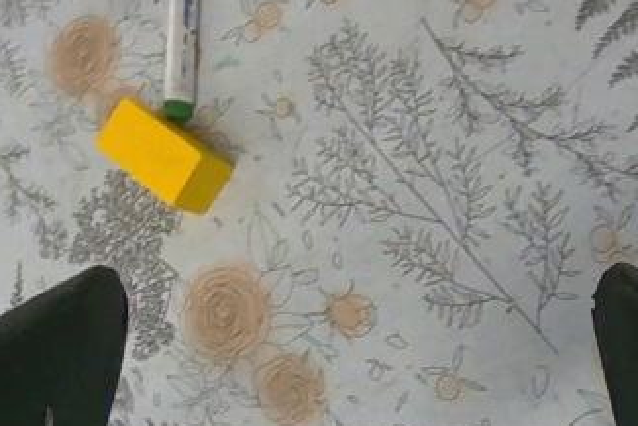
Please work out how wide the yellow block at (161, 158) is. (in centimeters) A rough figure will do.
3 centimeters
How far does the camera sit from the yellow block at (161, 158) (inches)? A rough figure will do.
14 inches
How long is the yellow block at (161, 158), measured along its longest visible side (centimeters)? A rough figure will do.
6 centimeters
